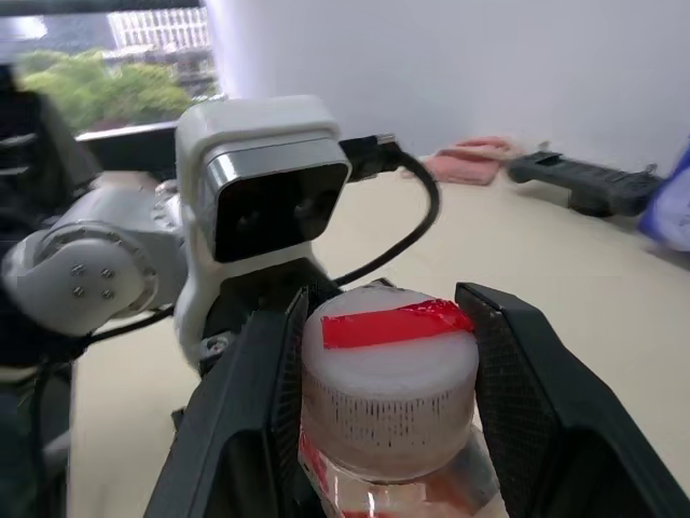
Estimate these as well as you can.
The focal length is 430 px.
The depth of the cap @ [391, 381] is 8 centimeters.
Depth-wise, the spot at pixel [651, 223] exceeds the spot at pixel [424, 482] by 41 centimeters.
Going straight from the spot at pixel [651, 223] to the cap @ [391, 381] covers 57 centimeters.
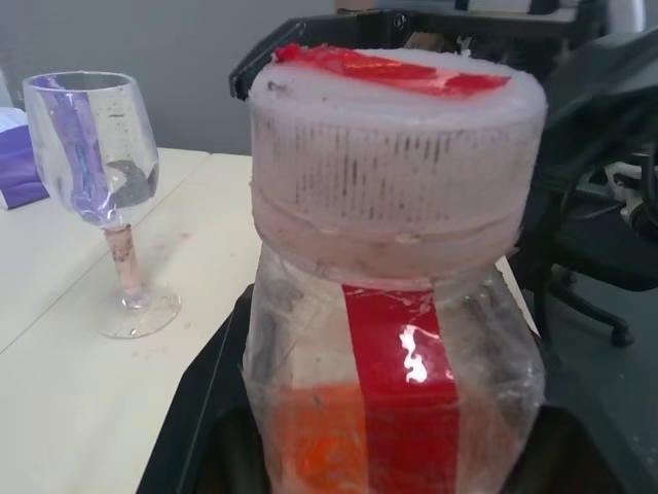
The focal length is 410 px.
The depth of the spot at pixel [371, 168] is 6 centimeters.
Depth-wise, the spot at pixel [124, 333] exceeds the spot at pixel [211, 373] by 24 centimeters.
Going straight from the spot at pixel [258, 446] to the spot at pixel [371, 168] covers 5 centimeters.
